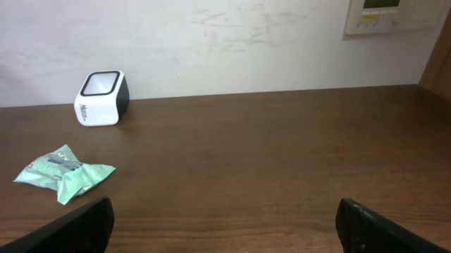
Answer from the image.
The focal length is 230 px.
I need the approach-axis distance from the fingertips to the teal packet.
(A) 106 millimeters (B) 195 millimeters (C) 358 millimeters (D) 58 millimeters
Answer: B
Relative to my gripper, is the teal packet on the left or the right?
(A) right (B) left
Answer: B
